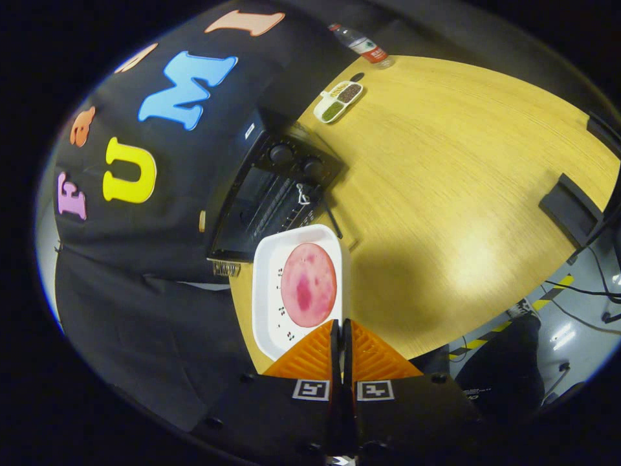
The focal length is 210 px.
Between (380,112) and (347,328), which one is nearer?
(347,328)

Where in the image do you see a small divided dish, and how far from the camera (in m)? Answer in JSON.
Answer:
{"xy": [339, 101], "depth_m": 0.475}

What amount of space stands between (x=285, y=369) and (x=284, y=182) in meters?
0.39

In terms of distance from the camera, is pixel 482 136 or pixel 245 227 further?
pixel 245 227

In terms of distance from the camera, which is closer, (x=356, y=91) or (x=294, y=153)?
(x=294, y=153)

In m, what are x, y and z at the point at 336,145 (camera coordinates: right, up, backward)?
(0.054, 0.240, -0.453)

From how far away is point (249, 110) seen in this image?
0.59 meters

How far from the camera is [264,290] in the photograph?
243 millimetres

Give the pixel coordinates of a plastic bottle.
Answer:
(363,45)

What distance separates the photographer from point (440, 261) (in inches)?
8.39

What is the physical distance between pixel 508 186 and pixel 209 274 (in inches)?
48.93

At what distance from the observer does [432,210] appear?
238mm

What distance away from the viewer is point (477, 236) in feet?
0.60

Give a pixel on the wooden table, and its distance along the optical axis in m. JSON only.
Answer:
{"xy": [458, 194], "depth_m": 0.211}

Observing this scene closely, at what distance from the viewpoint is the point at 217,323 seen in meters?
0.74

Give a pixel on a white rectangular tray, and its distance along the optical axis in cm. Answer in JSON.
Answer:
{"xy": [266, 291], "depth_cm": 24.3}

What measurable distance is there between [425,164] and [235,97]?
2.219 ft

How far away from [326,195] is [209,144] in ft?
1.79

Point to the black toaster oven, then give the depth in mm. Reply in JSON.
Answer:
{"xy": [272, 194], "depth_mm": 460}

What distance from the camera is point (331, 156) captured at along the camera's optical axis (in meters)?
0.34

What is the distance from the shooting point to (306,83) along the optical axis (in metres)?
0.56

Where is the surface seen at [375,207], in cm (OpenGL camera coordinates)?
(10.3, 4.7, -31.9)
